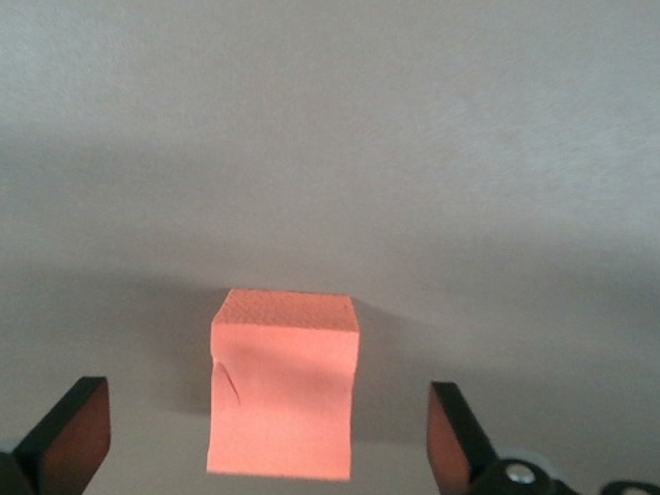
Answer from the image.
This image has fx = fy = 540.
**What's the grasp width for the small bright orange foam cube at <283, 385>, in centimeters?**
5.6 centimeters.

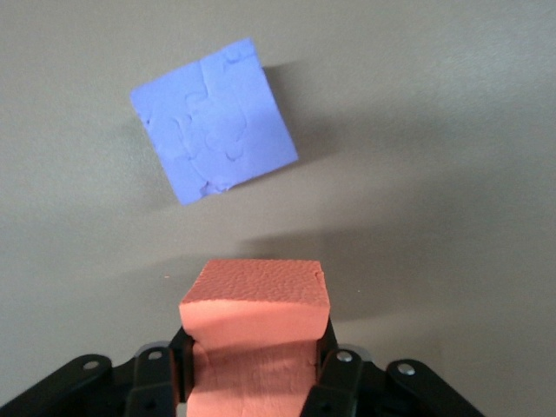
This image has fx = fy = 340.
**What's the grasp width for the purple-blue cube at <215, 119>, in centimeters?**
5.9 centimeters.

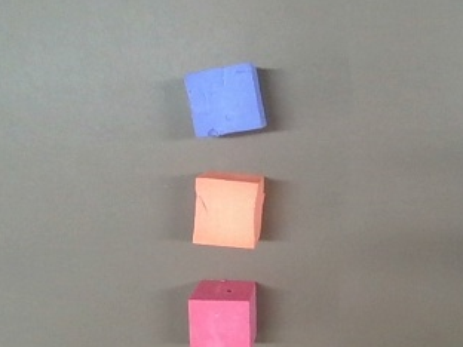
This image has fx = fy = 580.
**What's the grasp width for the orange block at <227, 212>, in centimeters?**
6.5 centimeters.

